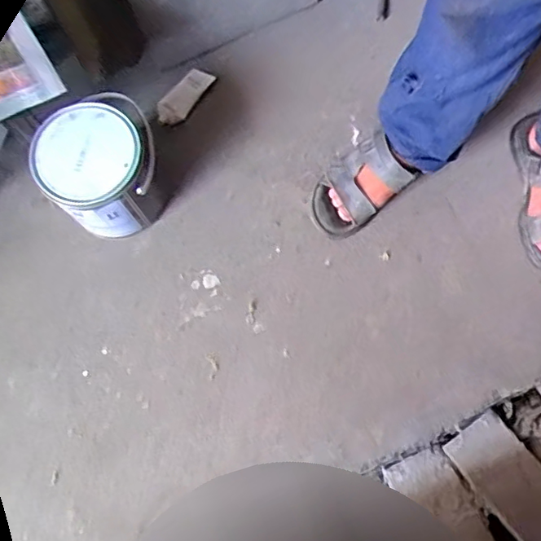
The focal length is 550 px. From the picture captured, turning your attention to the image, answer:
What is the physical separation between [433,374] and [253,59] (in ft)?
2.036

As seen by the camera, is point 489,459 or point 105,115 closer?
point 105,115

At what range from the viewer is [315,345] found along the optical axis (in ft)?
2.769

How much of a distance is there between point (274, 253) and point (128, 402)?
0.322m

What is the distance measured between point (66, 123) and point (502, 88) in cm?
58.2

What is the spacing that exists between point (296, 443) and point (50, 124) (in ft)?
1.901

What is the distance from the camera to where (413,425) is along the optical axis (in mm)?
806

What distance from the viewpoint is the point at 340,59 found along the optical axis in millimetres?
977

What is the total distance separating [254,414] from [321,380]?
0.113m

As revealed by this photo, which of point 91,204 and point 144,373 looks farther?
point 144,373

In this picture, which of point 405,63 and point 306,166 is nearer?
point 405,63

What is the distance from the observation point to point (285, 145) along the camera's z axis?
913mm

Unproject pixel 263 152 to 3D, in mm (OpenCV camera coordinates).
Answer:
(-12, -198, 923)

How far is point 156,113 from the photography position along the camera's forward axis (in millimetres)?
897

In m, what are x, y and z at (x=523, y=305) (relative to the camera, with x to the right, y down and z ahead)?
(0.396, 0.054, 0.857)

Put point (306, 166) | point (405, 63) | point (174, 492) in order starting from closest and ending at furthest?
point (405, 63), point (174, 492), point (306, 166)

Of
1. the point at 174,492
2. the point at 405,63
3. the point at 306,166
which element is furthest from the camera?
the point at 306,166

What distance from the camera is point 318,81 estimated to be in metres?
1.011

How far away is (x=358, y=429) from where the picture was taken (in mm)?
815

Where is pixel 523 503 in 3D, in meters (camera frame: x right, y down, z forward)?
(0.384, 0.354, 0.831)

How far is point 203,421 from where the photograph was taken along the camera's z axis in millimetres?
824

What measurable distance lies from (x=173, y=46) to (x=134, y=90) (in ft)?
0.344

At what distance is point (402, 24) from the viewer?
1029 mm
